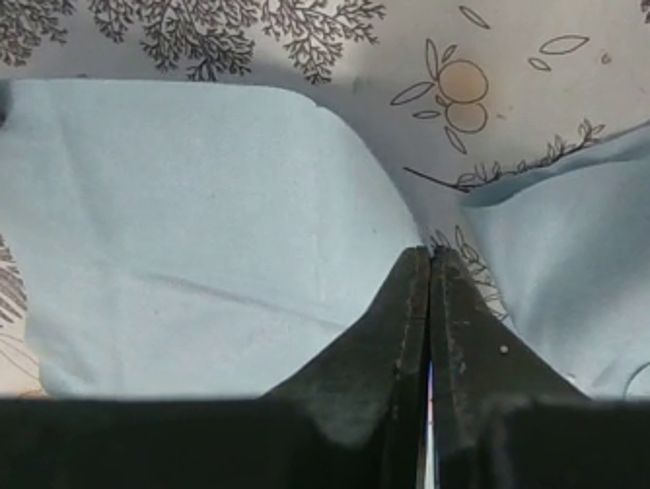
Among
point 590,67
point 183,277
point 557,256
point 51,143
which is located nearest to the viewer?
point 590,67

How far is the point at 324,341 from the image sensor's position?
20.4 cm

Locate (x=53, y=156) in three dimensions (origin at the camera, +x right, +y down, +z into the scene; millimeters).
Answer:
(-63, -21, 188)

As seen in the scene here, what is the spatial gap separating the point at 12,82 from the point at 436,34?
9.2 cm

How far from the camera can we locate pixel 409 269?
0.129 m

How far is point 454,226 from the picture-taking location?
173 mm

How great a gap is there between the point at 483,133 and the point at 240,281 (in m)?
0.076

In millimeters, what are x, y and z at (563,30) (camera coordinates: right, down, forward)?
(45, -41, 138)

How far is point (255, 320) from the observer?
208mm

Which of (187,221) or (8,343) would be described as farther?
(8,343)

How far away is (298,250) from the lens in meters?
0.186

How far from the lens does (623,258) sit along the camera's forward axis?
15.6 cm

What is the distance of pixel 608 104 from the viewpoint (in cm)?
14.3

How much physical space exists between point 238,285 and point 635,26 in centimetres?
11.6

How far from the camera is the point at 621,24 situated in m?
0.133

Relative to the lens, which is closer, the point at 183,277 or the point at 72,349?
the point at 183,277

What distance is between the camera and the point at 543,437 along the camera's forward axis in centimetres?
3.2

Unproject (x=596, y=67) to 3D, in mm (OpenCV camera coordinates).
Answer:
(52, -34, 139)

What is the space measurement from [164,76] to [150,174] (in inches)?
0.91

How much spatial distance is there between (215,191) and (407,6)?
65 millimetres

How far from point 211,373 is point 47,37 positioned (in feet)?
0.329

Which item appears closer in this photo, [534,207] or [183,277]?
[534,207]

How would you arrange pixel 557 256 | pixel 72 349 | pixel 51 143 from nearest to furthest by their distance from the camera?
pixel 557 256, pixel 51 143, pixel 72 349
